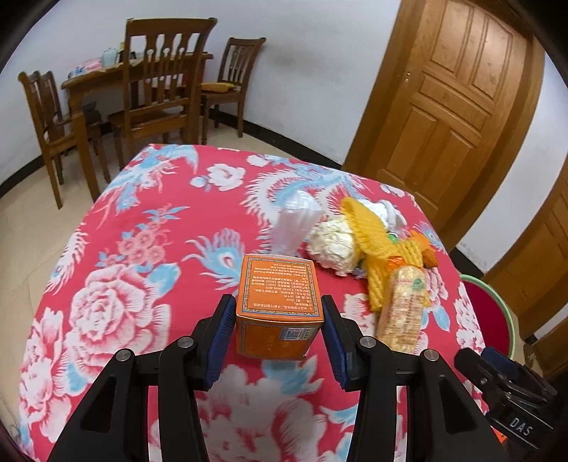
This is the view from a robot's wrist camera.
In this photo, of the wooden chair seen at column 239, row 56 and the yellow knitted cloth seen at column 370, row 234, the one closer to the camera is the yellow knitted cloth.
